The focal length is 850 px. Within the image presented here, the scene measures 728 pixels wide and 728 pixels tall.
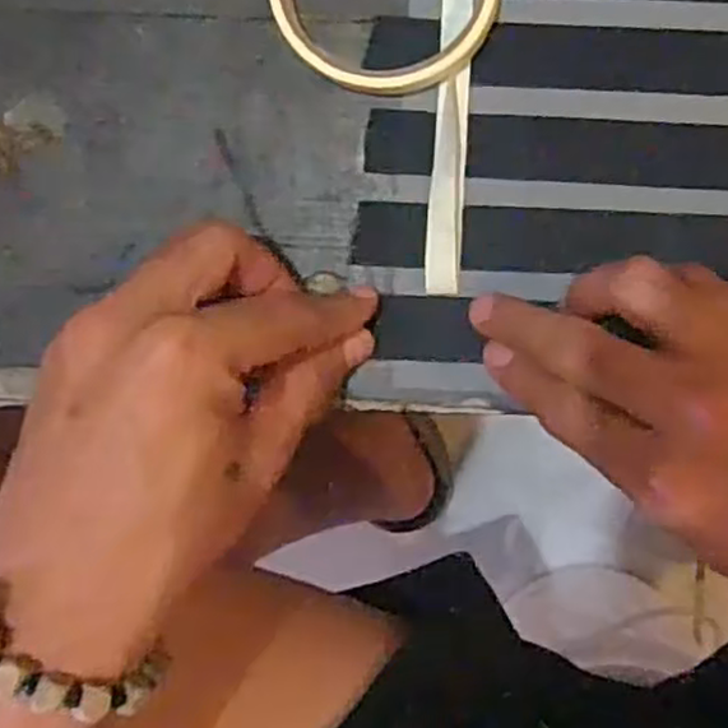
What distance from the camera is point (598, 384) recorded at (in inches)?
10.47

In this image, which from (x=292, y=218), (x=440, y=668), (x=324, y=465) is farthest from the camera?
(x=324, y=465)

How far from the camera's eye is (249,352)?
0.27m

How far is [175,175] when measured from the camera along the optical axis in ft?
1.13

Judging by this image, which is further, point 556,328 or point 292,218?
point 292,218

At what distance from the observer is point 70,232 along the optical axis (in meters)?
0.35

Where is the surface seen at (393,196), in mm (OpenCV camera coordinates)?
(12, -66, 327)

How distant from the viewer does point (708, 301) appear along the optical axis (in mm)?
255

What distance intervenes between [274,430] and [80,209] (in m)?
0.13

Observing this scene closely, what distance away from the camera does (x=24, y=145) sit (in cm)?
35.4

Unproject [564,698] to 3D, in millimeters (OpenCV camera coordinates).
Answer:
(115, 183, 492)

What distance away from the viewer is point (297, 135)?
0.33 metres

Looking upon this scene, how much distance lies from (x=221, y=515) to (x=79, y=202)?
152 mm

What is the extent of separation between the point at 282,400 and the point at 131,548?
0.06 m

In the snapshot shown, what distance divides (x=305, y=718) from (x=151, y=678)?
0.449 ft

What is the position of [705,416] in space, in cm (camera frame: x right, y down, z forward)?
(10.4, 1.6, 24.9)

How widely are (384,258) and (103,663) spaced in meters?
0.16

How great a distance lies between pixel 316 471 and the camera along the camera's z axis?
23.59 inches

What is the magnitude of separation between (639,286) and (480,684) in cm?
30.3

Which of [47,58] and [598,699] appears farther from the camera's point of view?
[598,699]

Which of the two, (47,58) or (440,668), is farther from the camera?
(440,668)

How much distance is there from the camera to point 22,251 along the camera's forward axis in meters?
0.36

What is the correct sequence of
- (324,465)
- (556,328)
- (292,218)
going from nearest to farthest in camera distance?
(556,328) → (292,218) → (324,465)
